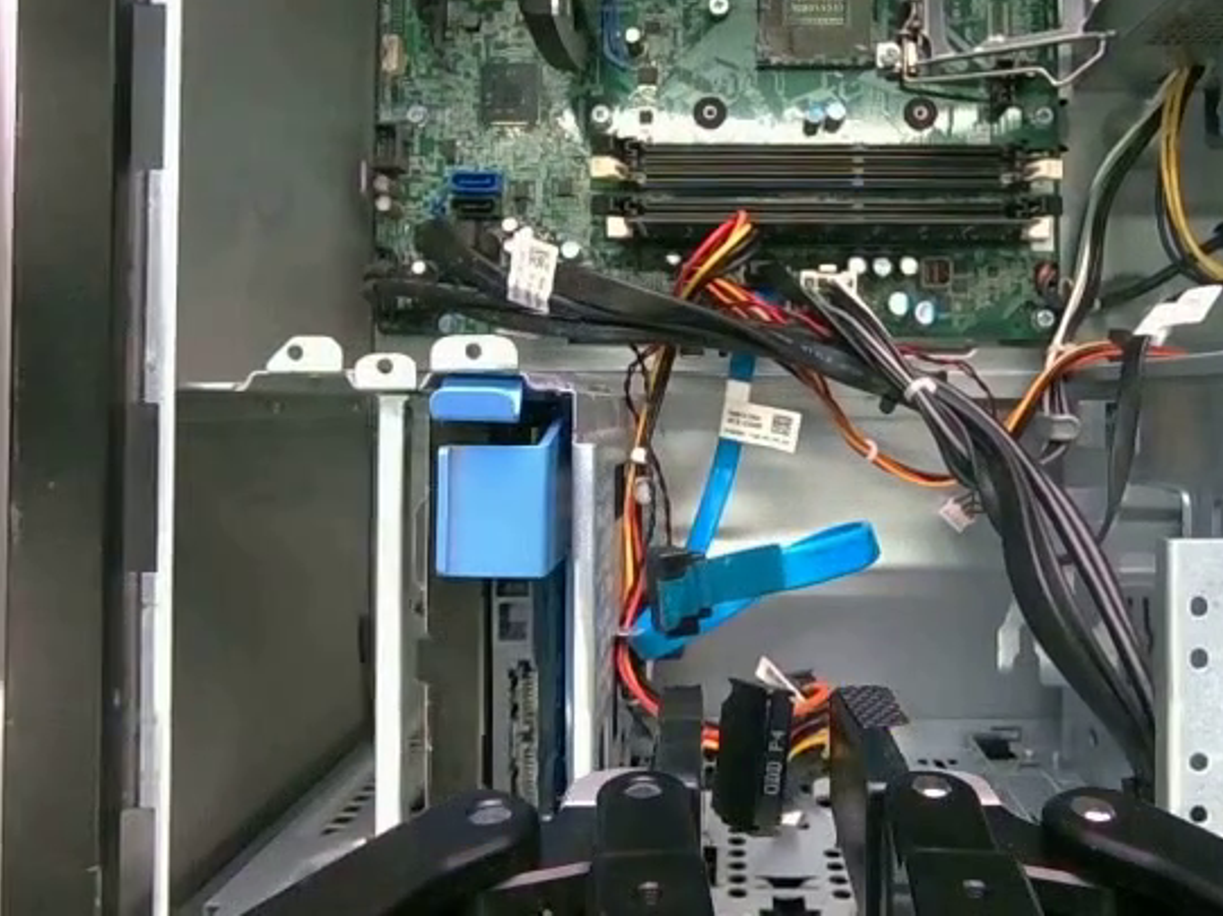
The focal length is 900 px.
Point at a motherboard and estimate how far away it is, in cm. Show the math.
Location: (656, 32)
Opposite edges: (380, 55), (1062, 91)
Size in the image = √((1062 − 380)² + (91 − 55)²) = 683 px
True size ≈ 24.3 cm
Distance = focal length × true size ÷ size in the image = 900 × 24.3 ÷ 683 = 32.0 cm
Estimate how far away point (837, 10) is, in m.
0.319
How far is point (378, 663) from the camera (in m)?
0.181
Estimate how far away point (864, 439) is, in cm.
31.3
